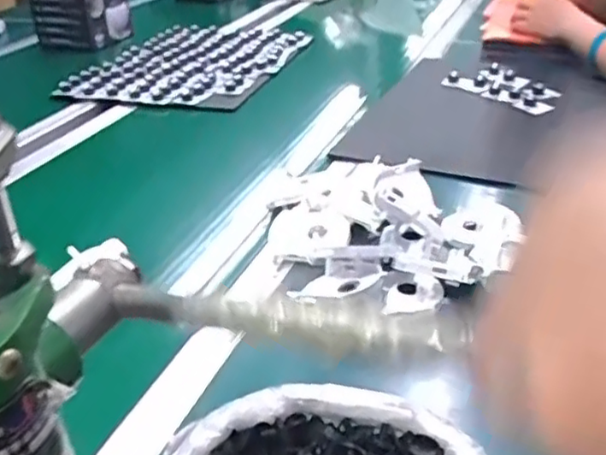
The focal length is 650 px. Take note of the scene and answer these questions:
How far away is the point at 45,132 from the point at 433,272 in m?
0.786

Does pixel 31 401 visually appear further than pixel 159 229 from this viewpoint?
No

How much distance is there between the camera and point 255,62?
1212mm

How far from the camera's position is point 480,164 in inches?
49.12

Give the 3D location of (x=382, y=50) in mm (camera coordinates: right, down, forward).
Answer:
(255, -569, 2080)

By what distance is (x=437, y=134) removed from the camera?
1.239 m

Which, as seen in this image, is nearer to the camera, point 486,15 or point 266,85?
point 266,85

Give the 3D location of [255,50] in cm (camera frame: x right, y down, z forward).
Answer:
(-9.2, -34.5, 126.8)

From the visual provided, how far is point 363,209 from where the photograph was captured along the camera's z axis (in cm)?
72.3

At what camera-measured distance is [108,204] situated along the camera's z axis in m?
1.222

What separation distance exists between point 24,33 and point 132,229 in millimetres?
594

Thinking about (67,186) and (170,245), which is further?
(170,245)

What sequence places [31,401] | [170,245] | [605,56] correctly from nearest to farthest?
[31,401] < [605,56] < [170,245]

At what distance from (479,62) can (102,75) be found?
26.72 inches

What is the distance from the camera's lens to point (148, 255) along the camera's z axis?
1305 millimetres

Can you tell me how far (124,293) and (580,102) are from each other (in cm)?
89.8

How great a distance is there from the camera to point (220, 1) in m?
1.703

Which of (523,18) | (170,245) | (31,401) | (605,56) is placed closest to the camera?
(31,401)

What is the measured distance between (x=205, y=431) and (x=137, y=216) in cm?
89.9

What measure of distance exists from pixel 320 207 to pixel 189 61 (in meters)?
0.618

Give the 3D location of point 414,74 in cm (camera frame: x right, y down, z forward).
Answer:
(19.3, -26.5, 112.6)

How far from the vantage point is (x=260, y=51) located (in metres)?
1.273

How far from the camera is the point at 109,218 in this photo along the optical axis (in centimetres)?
124.3
